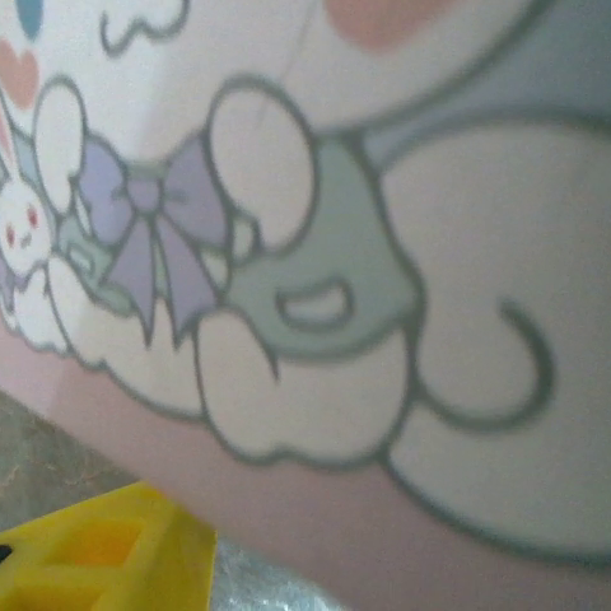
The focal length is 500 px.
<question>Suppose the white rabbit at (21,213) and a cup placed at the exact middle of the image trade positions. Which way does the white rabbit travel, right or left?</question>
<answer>right</answer>
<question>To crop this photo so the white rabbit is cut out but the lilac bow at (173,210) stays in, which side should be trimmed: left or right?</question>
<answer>left</answer>
